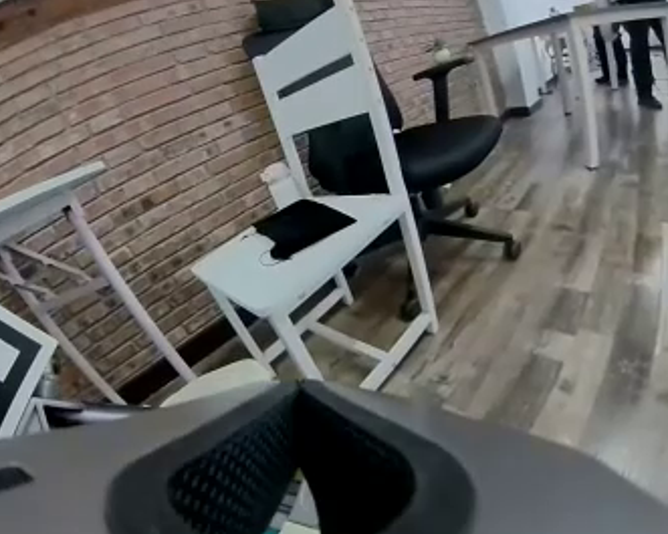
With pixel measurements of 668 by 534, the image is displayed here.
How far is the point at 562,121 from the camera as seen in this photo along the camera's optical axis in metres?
1.927

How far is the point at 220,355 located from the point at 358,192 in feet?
2.507

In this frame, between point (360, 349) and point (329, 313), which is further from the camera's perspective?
point (329, 313)

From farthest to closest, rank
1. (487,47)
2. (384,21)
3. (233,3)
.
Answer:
1. (487,47)
2. (384,21)
3. (233,3)

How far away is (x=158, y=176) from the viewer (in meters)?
0.876

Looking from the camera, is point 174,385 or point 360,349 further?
point 174,385

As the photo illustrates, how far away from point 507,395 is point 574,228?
0.735 meters

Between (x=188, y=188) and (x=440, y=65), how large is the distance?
3.204 feet

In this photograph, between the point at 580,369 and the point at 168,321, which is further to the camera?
the point at 168,321

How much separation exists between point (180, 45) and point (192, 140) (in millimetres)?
347

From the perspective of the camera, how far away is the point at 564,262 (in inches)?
33.87

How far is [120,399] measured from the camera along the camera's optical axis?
31.92 inches

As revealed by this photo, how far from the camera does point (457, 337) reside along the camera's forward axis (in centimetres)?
80.2

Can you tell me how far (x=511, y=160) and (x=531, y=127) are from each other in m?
0.749

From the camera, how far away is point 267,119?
1.072 meters

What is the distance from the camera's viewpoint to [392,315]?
0.955 meters

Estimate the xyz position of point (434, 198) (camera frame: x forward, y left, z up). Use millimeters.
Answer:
(908, -314, 208)

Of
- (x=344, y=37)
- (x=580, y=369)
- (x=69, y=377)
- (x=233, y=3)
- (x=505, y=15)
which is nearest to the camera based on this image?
(x=344, y=37)

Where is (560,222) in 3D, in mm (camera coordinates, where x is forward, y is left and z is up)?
(1022, -864, 151)

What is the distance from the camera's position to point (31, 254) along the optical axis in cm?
45.6

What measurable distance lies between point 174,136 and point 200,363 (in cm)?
83.0

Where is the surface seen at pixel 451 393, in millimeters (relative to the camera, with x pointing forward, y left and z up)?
(674, -273, -297)

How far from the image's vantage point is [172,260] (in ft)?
3.165
